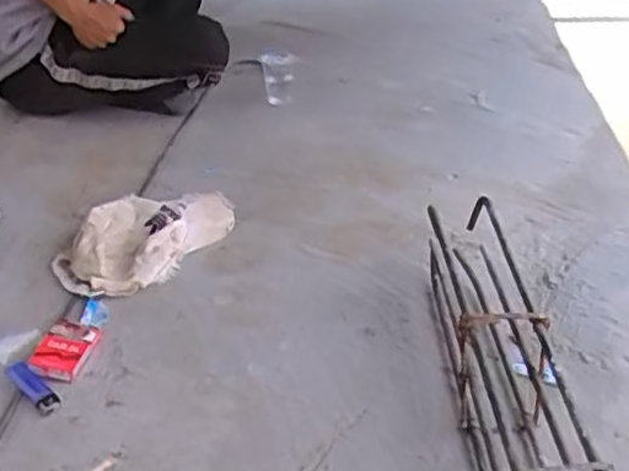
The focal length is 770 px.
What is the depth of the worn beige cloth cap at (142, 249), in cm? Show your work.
Opposite edges: (54, 275), (231, 202)
Physical size ≈ 29.4 cm
Size in pixels = sqrt((231 - 54)^2 + (275 - 202)^2) = 191 px
Depth = focal length * physical size / size in pixels = 770 * 29.4 / 191 = 118.5 cm
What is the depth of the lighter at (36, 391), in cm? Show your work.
Opposite edges: (11, 364), (54, 409)
Physical size ≈ 7.3 cm
Size in pixels = sqrt((54 - 11)^2 + (409 - 364)^2) = 62 px
Depth = focal length * physical size / size in pixels = 770 * 7.3 / 62 = 90.7 cm
